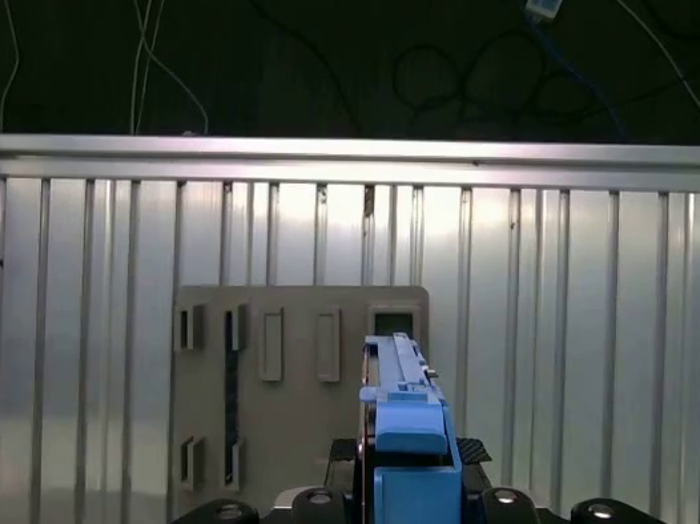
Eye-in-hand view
Query: What's the 3D distance the spot at pixel (258, 503) to the disk seen at (403, 394)? Reply in plain English.
Result: About 33.9 centimeters.
Query: Measure the straight-line distance from the slatted metal table seen at (610, 334) to the spot at pixel (510, 63). Reply in plain English.
Result: It's about 100.2 centimeters.
Query: What's the distance to the disk seen at (403, 394) from the camera position? Reply in plain English.
Result: Estimated at 15.2 centimeters.
